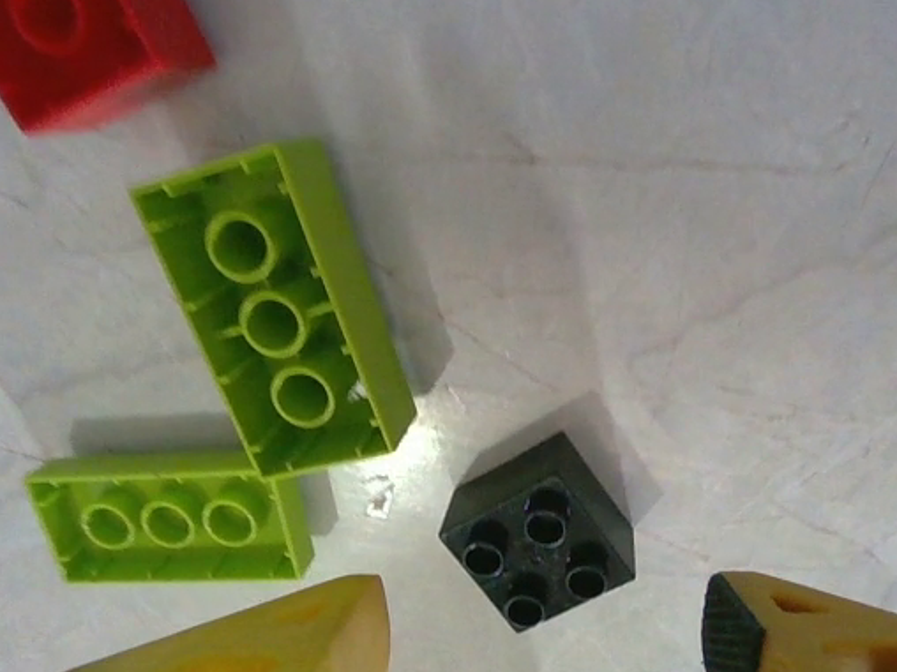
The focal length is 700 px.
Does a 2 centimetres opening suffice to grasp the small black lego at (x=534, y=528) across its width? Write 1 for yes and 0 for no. 0
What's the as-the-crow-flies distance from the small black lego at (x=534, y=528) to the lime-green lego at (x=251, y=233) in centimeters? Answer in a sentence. The segment joining the small black lego at (x=534, y=528) and the lime-green lego at (x=251, y=233) has a length of 8.3 centimetres.
